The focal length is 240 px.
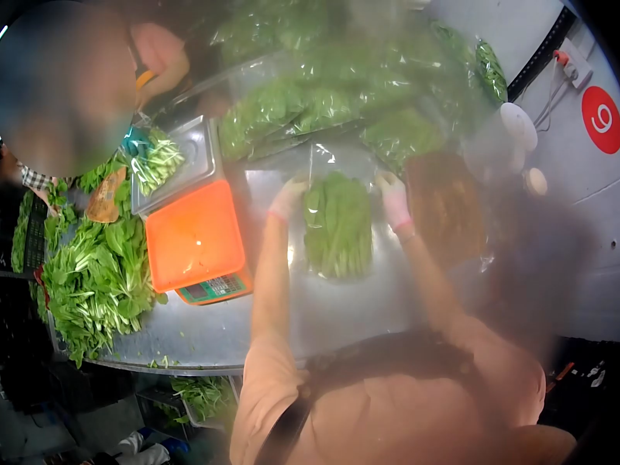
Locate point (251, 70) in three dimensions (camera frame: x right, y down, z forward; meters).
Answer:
(-0.199, -0.598, 0.715)

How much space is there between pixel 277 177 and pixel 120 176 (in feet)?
2.227

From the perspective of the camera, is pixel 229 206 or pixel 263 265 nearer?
pixel 263 265

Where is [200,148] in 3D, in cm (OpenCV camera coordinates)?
(-31.0, -24.2, 60.4)

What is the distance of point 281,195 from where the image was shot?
1.654ft

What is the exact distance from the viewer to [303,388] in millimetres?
253

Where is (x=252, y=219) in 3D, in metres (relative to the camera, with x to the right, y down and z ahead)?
(-0.164, -0.037, 0.673)

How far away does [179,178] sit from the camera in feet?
2.000

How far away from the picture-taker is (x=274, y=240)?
48.3cm

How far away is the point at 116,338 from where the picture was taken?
617mm

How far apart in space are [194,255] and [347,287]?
388 millimetres

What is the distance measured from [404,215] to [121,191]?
2.819ft

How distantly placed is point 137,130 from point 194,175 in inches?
9.97

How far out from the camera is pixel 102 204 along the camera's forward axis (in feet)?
2.235

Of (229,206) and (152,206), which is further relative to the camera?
(152,206)

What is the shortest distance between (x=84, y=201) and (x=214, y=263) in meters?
0.969

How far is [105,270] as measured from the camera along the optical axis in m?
0.531

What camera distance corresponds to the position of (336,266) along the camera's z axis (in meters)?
0.542

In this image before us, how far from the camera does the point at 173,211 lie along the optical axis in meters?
0.563

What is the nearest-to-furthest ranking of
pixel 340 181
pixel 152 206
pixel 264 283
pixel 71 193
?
pixel 264 283 < pixel 340 181 < pixel 152 206 < pixel 71 193

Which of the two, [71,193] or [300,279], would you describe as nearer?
[300,279]

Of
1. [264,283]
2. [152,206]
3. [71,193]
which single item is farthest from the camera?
[71,193]

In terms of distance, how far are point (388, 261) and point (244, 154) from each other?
49.2 centimetres
